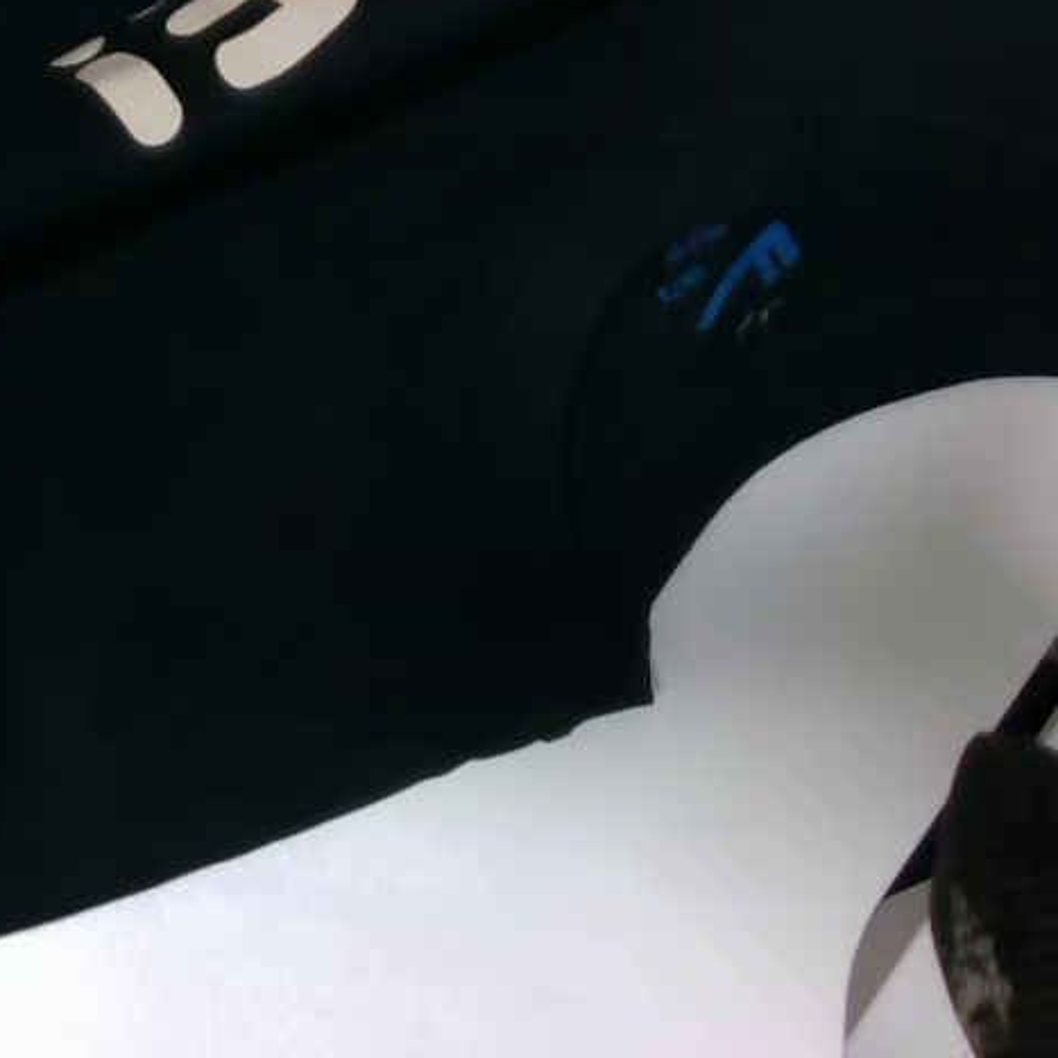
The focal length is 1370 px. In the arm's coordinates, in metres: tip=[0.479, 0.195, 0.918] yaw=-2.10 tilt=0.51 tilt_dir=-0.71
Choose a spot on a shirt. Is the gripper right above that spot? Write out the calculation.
Shirt: at (177, 424)
Where the gripper would land: (277, 738)
Gap right in the picture ≈ -0.022 m
Gap up in the picture ≈ 0.071 m
Picture right, in the arm's axes = (cos(yaw), sin(yaw)) = (cos(-2.10), sin(-2.10)) = (-0.505, -0.863)
Picture up, in the arm's axes = (-sin(yaw), cos(yaw)) = (0.863, -0.505)
Move = gap right × picture right + gap up × picture up = -0.022 × (-0.505, -0.863) + 0.071 × (0.863, -0.505) = (0.072, -0.017) m
Target = tip + move = (0.479, 0.195) + (0.072, -0.017) = (0.551, 0.178) m
Length of the move = √(0.072² + (-0.017)²) = 0.074 m
Lined up (within 0.02 m)? 0.074 ≥ 0.02, so no
